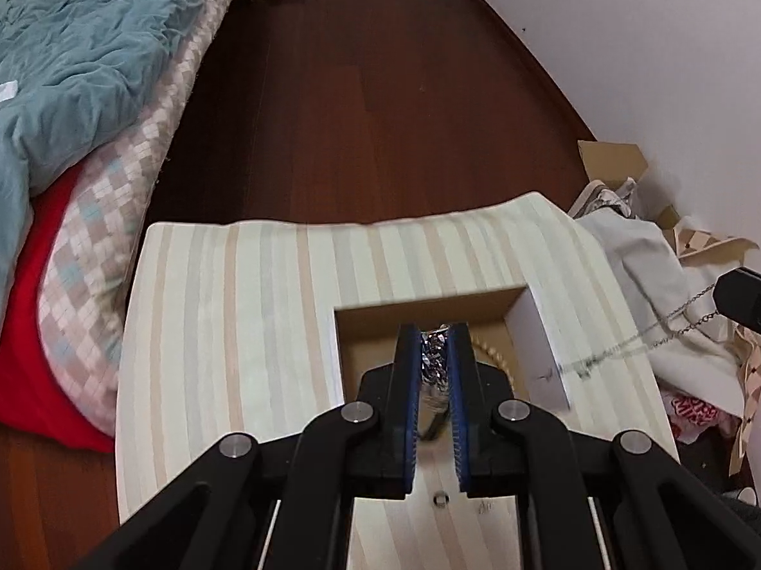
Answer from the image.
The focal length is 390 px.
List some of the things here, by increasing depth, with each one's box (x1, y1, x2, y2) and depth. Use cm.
cardboard box: [334, 286, 569, 412]; 38.7 cm
white cloth: [577, 209, 745, 417]; 72.3 cm
cardboard box: [578, 141, 680, 230]; 95.5 cm

